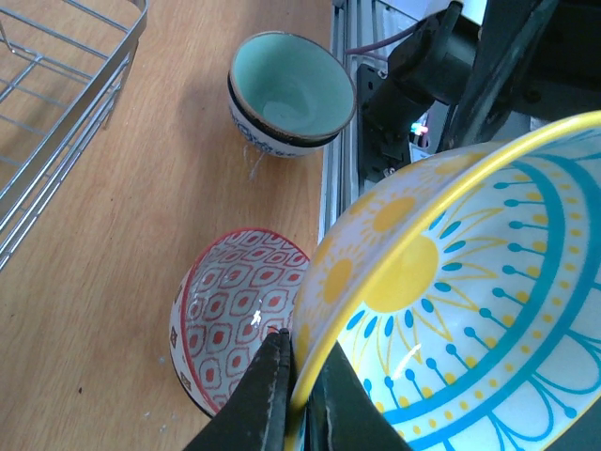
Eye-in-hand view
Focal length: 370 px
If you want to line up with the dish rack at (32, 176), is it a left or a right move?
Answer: left
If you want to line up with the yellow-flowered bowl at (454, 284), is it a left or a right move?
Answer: right
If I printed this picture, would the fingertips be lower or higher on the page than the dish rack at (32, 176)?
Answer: lower
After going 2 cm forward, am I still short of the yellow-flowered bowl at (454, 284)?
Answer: yes
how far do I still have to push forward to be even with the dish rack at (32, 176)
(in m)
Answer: 0.093 m
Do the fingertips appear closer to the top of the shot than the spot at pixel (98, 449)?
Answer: yes
